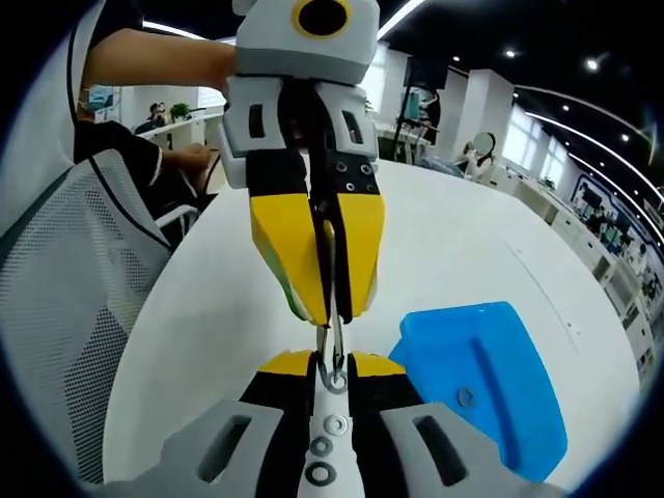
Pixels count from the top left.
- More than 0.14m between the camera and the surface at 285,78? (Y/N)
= N
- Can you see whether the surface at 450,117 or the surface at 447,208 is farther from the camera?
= surface at 450,117
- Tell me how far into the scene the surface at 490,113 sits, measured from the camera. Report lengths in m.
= 2.65
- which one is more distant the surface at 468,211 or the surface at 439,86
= surface at 439,86
